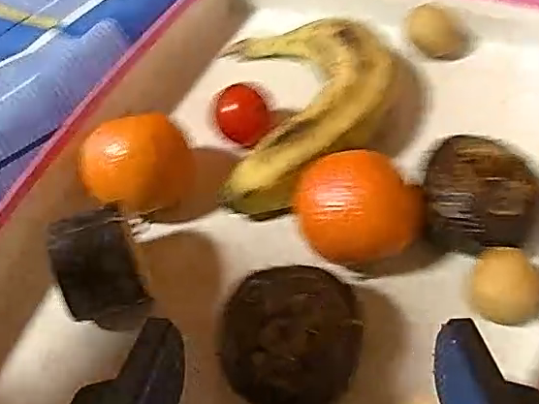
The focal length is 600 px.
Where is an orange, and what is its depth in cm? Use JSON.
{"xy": [356, 210], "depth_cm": 17.8}
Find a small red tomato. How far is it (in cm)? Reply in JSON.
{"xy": [242, 113], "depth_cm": 23.1}
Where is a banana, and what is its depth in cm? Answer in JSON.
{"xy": [356, 66], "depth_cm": 23.4}
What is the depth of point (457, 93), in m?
0.260
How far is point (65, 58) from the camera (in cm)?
26.5
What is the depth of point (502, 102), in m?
0.254
